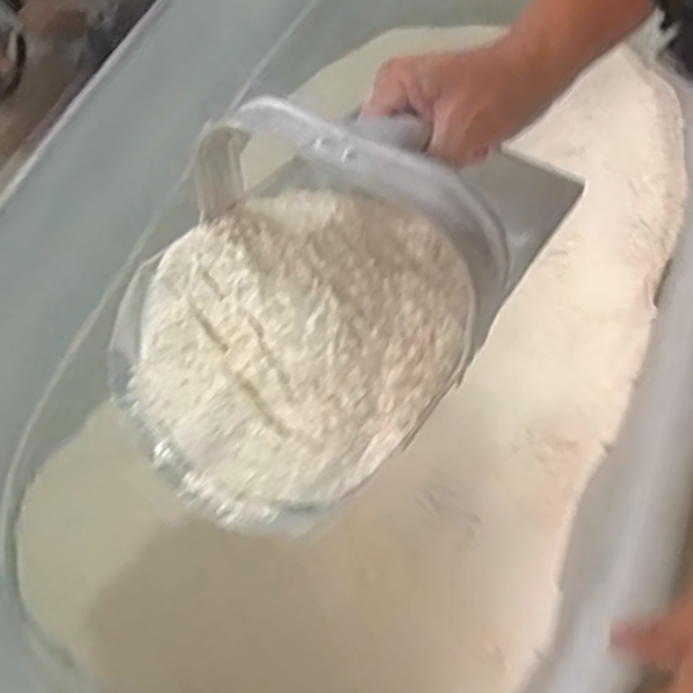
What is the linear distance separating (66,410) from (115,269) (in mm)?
152

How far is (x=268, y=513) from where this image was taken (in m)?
0.375

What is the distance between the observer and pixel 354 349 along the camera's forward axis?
373 mm

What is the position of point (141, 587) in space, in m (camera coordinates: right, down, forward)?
(-0.194, 0.227, 0.741)

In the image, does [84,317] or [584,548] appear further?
[84,317]

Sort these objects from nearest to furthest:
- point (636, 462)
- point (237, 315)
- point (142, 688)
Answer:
point (237, 315) → point (636, 462) → point (142, 688)

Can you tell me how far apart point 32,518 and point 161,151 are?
0.396 meters

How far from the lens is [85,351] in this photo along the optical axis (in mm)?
784

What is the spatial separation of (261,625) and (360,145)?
1.911ft

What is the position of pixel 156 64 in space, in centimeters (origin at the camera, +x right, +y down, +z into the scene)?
(-19.3, -28.7, 76.8)

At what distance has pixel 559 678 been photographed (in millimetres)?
581

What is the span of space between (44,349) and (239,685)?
373mm

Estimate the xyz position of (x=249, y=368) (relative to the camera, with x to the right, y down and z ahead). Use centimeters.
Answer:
(-4.7, 1.0, 37.4)

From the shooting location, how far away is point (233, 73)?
0.886m

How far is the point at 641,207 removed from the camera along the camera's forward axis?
836 millimetres

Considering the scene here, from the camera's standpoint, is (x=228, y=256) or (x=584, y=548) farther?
(x=584, y=548)

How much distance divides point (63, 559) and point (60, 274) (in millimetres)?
272

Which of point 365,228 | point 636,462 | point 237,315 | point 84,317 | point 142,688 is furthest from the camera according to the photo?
point 84,317

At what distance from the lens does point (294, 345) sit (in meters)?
0.371

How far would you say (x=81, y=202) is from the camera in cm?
74.8

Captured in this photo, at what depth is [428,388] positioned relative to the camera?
0.363m

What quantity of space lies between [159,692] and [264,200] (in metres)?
0.494

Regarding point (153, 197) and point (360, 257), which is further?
point (153, 197)
